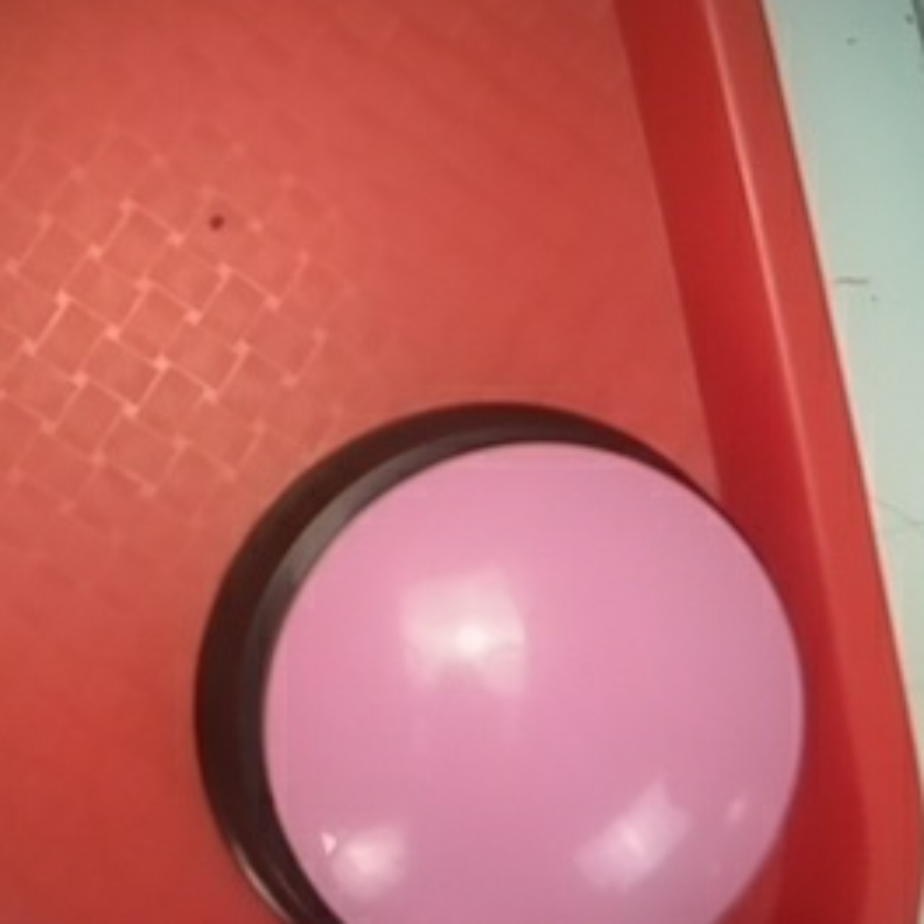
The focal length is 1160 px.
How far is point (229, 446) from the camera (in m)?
0.169
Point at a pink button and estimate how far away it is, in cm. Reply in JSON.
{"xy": [537, 701], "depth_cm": 14.4}
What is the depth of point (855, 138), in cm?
19.9
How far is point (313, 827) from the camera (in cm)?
14.0
